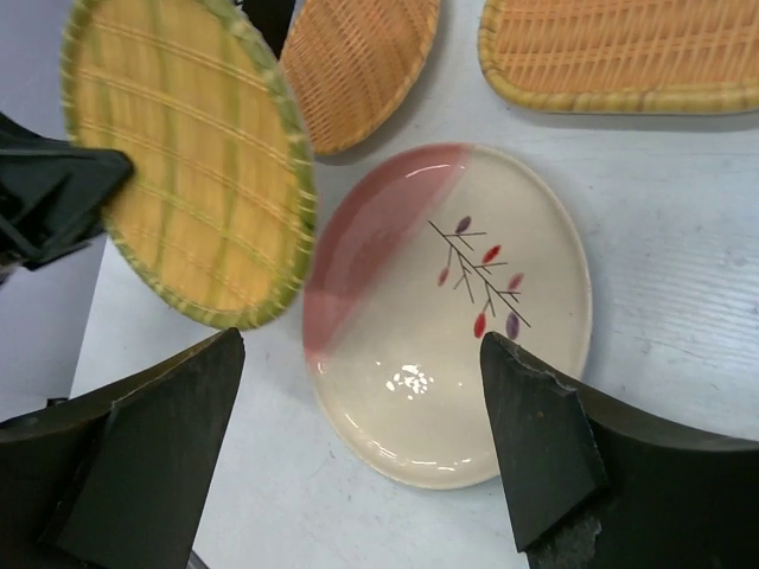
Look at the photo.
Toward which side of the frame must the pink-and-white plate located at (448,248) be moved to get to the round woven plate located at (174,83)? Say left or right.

Left

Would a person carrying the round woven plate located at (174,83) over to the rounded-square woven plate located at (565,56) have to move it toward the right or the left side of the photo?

Right

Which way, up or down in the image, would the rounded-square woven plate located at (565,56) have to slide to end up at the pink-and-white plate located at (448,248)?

Down

